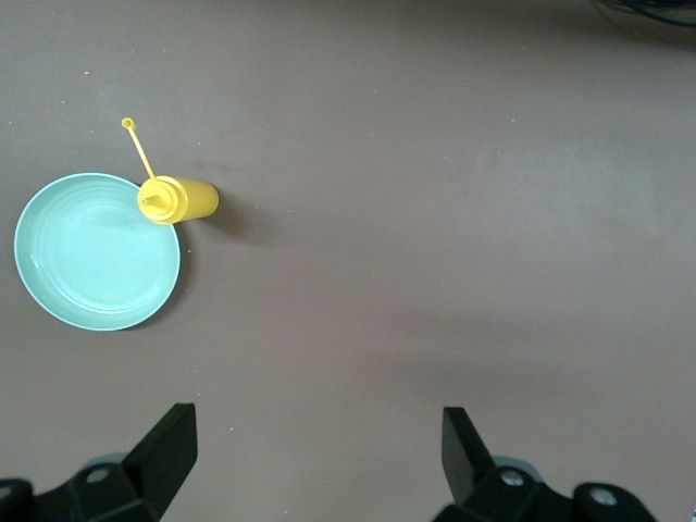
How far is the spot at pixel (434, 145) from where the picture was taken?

Approximately 54.7 centimeters.

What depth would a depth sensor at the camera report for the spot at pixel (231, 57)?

Approximately 52.2 centimeters.

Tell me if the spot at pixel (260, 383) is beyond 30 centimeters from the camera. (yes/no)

Yes.

